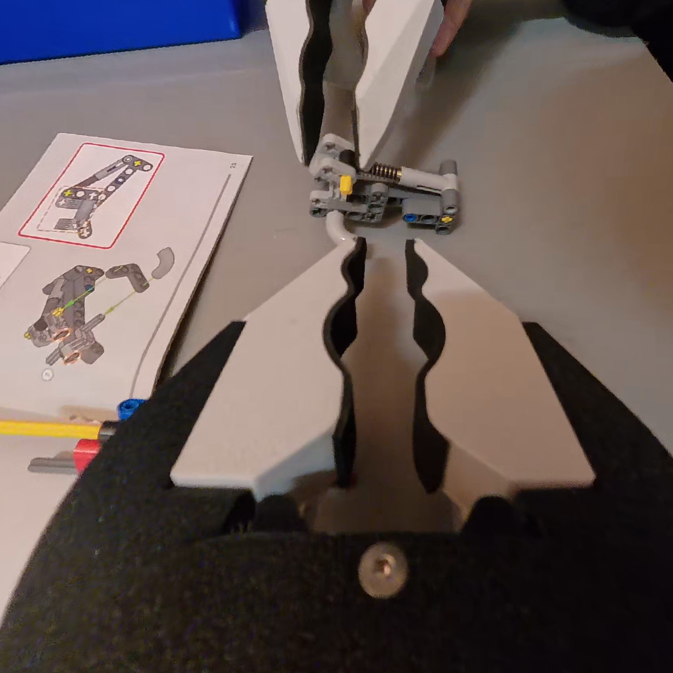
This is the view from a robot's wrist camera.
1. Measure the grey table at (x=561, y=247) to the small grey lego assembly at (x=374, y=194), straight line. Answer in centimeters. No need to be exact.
Looks like 9 centimeters.
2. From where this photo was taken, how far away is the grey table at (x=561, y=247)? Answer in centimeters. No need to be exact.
Depth: 17 centimeters.
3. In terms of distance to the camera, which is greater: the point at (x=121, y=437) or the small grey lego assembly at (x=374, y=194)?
The more distant is the small grey lego assembly at (x=374, y=194).
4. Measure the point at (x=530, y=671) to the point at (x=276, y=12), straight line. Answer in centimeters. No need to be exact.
They're about 20 centimeters apart.
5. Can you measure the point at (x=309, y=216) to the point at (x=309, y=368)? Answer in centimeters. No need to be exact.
Looks like 12 centimeters.
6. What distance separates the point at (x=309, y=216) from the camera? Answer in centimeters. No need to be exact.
Its depth is about 19 centimeters.
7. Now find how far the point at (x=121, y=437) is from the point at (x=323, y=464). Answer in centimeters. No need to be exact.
Just about 3 centimeters.
